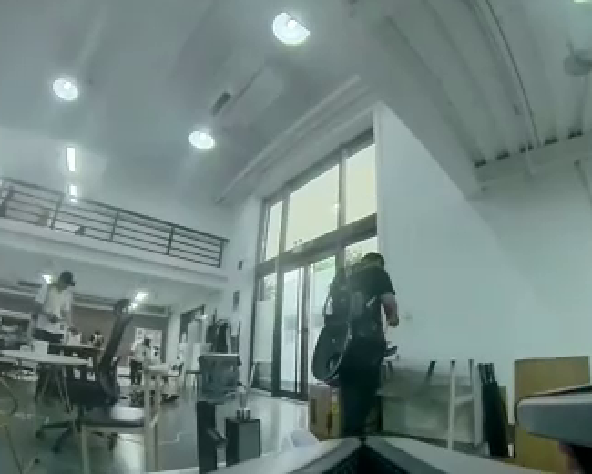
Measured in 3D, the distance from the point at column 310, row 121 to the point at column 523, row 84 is 3.70 m.
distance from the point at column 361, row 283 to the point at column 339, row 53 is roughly 1.49 m
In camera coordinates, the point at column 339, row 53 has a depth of 1.52 m.
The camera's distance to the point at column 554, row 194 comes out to 1.83 m.
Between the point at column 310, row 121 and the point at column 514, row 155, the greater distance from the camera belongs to the point at column 310, row 121.
